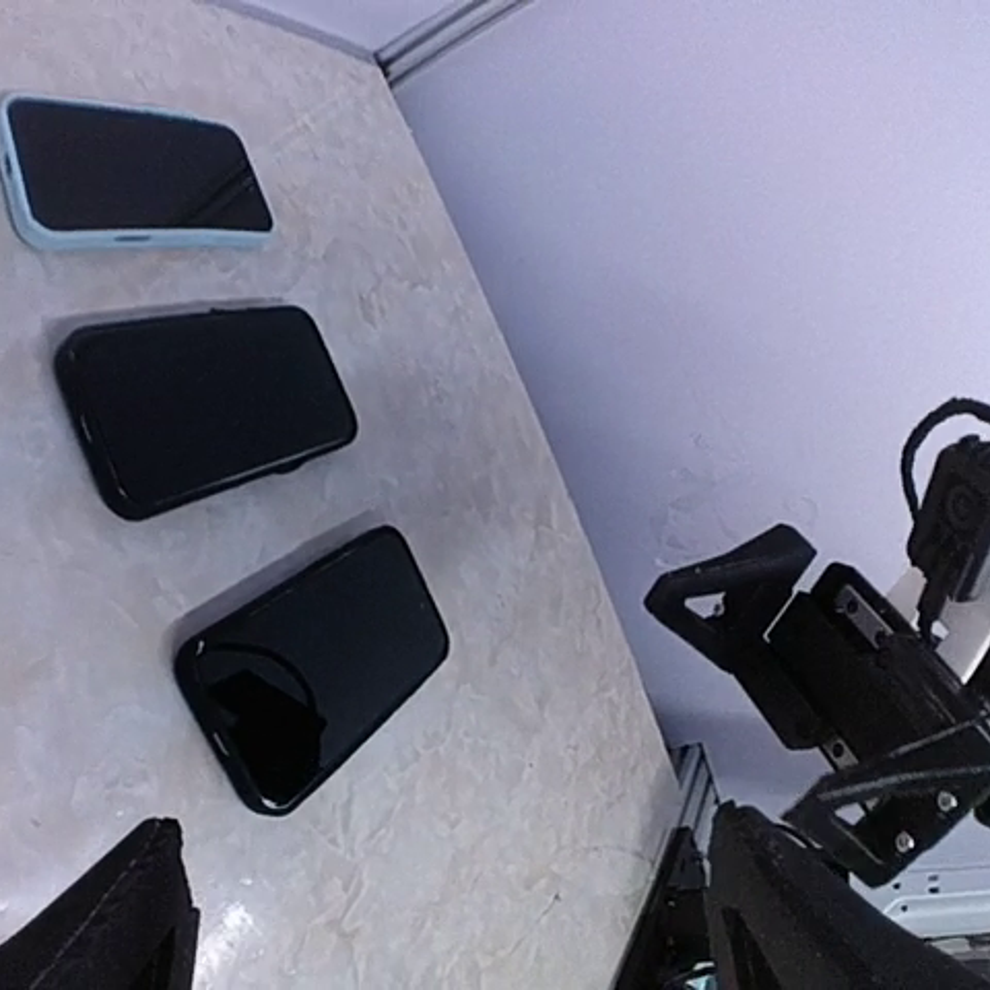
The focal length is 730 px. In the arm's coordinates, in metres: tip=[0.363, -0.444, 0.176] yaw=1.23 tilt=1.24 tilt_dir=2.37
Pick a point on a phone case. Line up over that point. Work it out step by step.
Phone case: pixel (36, 236)
Where the gripper would land: (35, 853)
Offset right in the image: about -0.068 m
Offset up in the image: about 0.206 m
Image right, in the arm's axes = (cos(yaw), sin(yaw)) = (cos(1.23), sin(1.23)) = (0.334, 0.942)
Image up, in the arm's axes = (-sin(yaw), cos(yaw)) = (-0.942, 0.334)
Move = offset right * image right + offset up * image up = -0.068 * (0.334, 0.942) + 0.206 * (-0.942, 0.334) = (-0.217, 0.005) m
New position = tip + move = (0.363, -0.444) + (-0.217, 0.005) = (0.146, -0.439) m
Length of the move = sqrt((-0.217)^2 + 0.005^2) = 0.217 m
Lined up before the move (within 0.02 m)? 0.217 >= 0.02, so no
